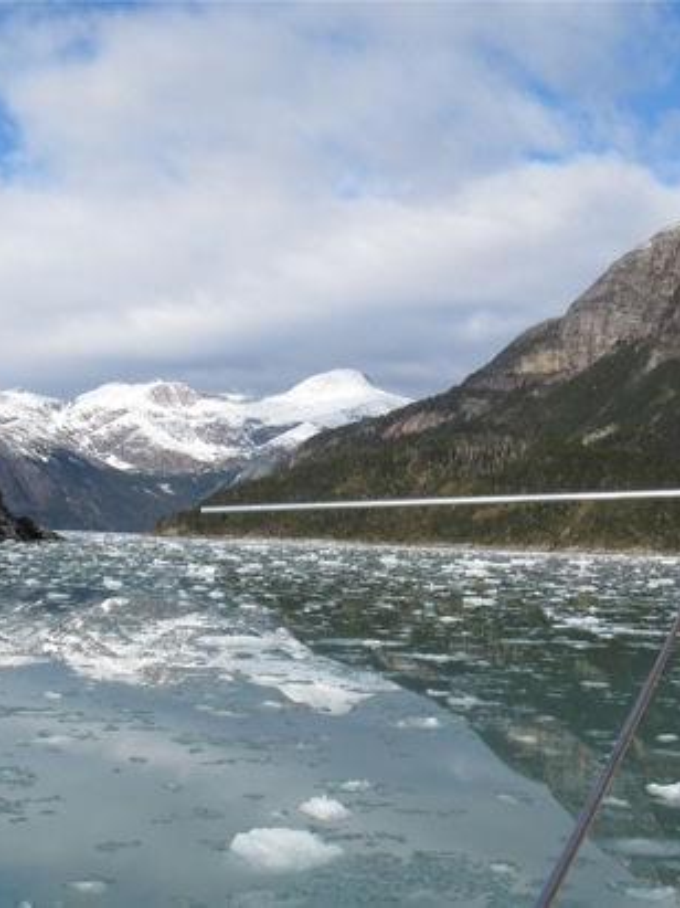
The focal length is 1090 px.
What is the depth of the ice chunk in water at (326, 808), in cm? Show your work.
Endpoints: (302, 801), (347, 816)
Real span ≈ 32.9 cm
Span in the image = √((347 - 302)² + (816 - 801)²) = 47 px
Depth = focal length × real span / span in the image = 1090 × 32.9 / 47 = 763.0 cm
